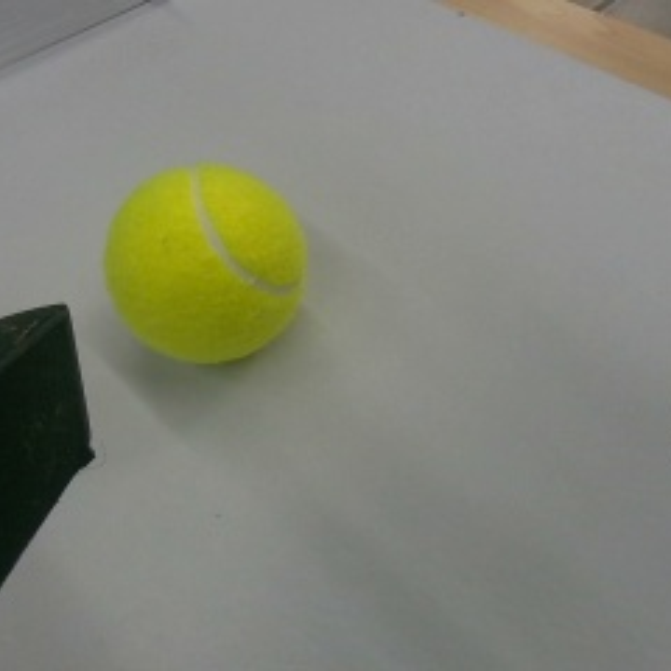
<question>Give your best guess for how wide the ball at (208, 261) is.</question>
<answer>Best guess: 6.3 cm.</answer>
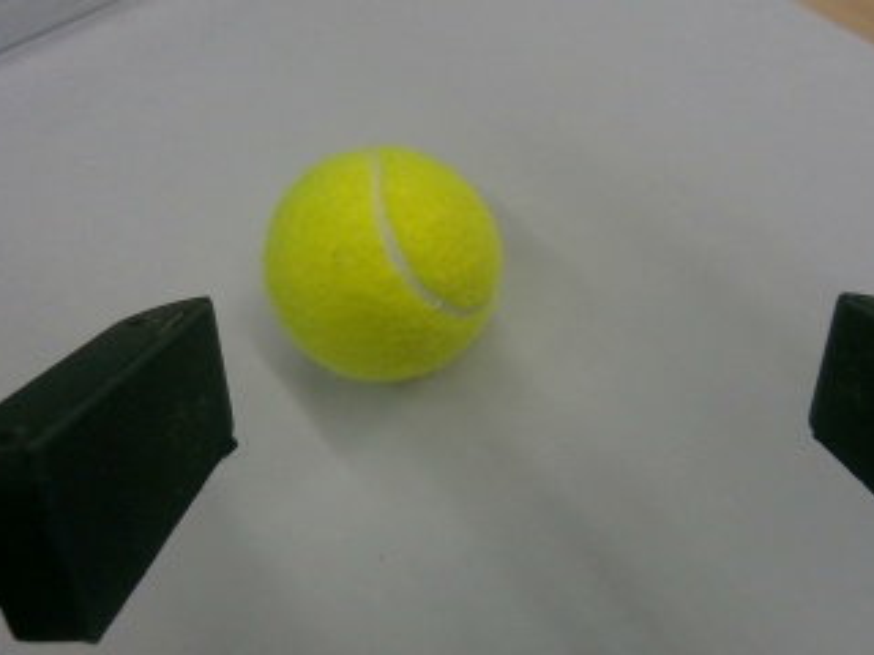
<question>Give your best guess for how wide the tennis ball at (383, 266) is.</question>
<answer>Best guess: 6.3 cm.</answer>
